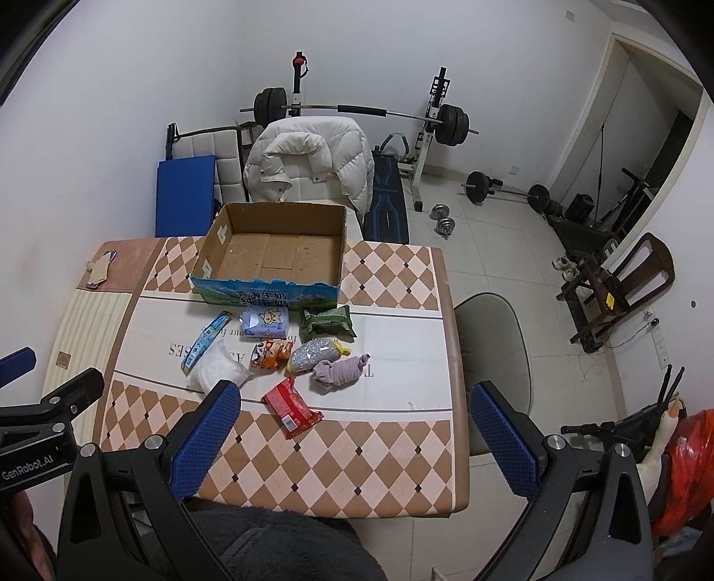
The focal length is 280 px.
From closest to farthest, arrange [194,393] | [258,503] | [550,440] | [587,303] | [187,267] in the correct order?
[550,440] < [258,503] < [194,393] < [187,267] < [587,303]

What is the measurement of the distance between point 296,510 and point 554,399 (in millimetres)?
1502

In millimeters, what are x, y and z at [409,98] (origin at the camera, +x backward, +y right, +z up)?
(-1593, 403, 1509)

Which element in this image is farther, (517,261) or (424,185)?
(424,185)

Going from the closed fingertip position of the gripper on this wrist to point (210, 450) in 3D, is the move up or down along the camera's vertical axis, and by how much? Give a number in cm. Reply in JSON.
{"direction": "down", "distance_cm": 2.0}

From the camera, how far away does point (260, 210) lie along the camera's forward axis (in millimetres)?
651

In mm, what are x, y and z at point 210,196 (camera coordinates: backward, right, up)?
(-1026, -630, 464)

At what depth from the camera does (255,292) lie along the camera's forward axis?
1.762 feet

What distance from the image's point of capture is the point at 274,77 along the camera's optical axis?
4.667 ft

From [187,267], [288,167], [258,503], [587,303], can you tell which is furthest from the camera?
[587,303]

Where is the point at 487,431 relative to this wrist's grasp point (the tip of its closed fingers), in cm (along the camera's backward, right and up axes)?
(3.4, 5.3, -1.6)

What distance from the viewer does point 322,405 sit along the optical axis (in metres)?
0.506

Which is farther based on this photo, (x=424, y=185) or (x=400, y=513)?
(x=424, y=185)

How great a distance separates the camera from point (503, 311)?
53.5cm

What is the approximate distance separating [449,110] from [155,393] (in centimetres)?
198.9

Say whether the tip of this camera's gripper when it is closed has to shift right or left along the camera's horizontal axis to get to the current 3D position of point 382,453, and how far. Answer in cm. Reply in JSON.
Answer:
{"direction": "right", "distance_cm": 5.1}

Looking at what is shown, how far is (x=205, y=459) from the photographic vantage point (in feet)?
0.258

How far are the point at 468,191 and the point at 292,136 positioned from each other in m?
1.633

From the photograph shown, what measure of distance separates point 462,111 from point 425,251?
4.498 feet

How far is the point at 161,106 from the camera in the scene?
0.750 meters

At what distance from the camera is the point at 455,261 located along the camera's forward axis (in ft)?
5.438

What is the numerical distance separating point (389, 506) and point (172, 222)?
1284mm

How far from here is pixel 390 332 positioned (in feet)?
1.979

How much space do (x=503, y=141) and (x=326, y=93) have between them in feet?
4.873

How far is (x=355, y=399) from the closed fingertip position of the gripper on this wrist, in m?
0.418

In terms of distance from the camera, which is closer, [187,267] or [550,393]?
[187,267]

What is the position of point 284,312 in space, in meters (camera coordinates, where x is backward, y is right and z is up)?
(-0.574, -0.148, -0.020)
